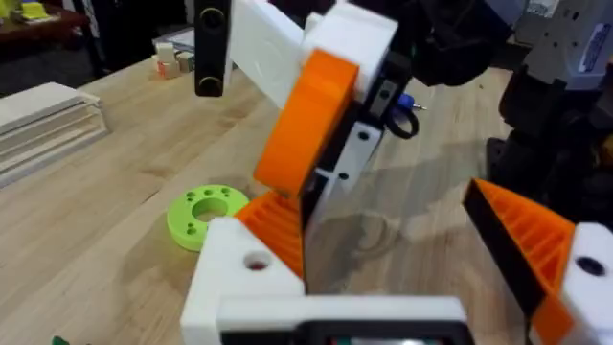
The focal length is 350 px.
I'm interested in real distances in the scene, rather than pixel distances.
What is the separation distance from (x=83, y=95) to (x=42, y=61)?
3069 mm

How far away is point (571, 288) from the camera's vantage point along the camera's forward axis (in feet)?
0.348

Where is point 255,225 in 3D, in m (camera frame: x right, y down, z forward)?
(-0.025, 0.025, 0.177)

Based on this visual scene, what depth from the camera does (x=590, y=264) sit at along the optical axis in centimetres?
11.5

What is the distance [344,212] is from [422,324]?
0.954ft

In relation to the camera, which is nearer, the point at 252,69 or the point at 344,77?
the point at 344,77

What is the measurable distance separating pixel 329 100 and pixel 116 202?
13.94 inches

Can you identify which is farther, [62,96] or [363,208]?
[62,96]

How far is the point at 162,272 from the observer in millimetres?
330

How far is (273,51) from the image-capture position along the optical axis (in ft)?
0.824

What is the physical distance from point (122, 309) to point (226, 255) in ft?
0.654

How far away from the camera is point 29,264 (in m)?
0.329

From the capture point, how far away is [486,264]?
0.363 meters

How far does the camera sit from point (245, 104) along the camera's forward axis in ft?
2.014

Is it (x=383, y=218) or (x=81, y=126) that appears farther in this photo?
(x=81, y=126)

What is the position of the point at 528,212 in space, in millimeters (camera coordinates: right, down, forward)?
(91, 15, 141)

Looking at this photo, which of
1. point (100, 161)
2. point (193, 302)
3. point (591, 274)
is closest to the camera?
point (591, 274)

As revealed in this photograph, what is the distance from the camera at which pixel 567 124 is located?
14.01 inches

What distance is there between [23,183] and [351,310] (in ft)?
1.513

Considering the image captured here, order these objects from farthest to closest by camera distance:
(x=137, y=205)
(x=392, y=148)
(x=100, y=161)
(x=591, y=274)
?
(x=392, y=148) → (x=100, y=161) → (x=137, y=205) → (x=591, y=274)

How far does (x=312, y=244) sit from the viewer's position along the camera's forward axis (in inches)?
14.52

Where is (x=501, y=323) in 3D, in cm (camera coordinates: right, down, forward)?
(17.6, 13.1, 31.1)

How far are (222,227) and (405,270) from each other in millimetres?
239
